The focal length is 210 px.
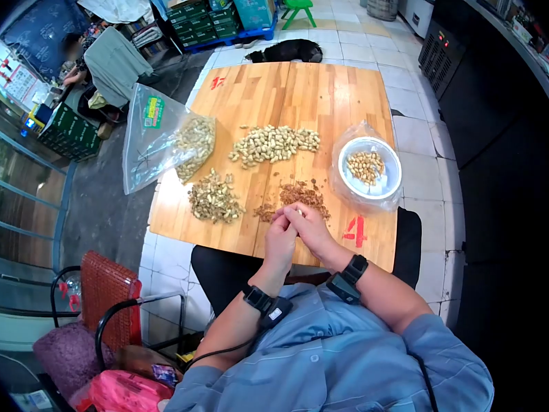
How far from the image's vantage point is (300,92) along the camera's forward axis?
0.709 m

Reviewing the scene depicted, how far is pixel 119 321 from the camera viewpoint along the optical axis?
0.704 meters

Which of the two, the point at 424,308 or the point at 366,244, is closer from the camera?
the point at 424,308

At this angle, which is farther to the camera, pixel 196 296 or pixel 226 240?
pixel 196 296

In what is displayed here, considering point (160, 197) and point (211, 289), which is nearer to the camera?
point (211, 289)

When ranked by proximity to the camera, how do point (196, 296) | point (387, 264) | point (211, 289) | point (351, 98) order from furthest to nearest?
point (196, 296)
point (351, 98)
point (211, 289)
point (387, 264)

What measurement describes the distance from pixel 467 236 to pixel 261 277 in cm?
123.3

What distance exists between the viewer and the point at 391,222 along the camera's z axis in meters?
0.537

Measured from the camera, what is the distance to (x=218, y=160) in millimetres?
677

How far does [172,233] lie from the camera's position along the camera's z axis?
64.1cm

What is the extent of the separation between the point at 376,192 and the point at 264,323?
42.6 centimetres

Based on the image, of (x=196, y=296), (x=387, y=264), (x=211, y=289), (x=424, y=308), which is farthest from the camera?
(x=196, y=296)

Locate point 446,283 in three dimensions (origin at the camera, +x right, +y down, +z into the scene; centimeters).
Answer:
(104.2, 46.7, 89.5)

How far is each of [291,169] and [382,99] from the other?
47.7 cm

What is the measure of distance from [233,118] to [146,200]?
1.076 meters

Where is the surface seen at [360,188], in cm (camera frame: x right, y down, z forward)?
(22.7, -4.5, 52.3)

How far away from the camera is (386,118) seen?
638 millimetres

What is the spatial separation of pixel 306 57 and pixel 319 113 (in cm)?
132.7

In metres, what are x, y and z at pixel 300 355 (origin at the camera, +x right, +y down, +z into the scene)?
(0.036, 0.206, 0.236)

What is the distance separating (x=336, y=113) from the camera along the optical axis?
0.663m

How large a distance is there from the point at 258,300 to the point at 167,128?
511 mm

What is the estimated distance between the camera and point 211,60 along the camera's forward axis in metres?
1.803

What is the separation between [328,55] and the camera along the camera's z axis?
62.41 inches
